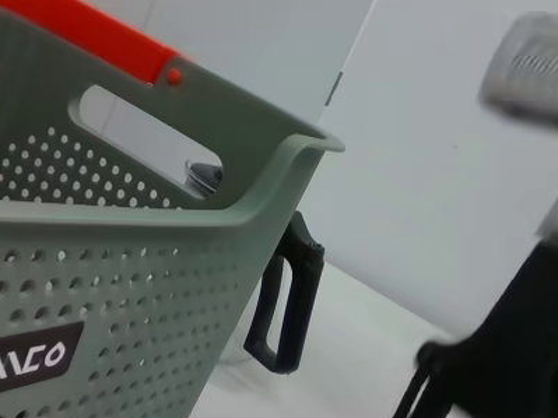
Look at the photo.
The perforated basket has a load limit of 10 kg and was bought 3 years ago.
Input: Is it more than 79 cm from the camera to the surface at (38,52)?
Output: No
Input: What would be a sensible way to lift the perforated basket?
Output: Grip it by its handle or the sturdy rim and keep it level so nothing inside spills.
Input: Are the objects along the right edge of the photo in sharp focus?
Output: No, the objects along the right edge are noticeably blurred.
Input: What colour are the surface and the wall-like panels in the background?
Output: Plain white
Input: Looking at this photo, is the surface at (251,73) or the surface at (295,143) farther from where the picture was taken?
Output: The surface at (251,73)
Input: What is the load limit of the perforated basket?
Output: 10 kg
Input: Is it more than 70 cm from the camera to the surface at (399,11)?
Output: Yes
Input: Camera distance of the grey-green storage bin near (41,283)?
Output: 25.9 cm
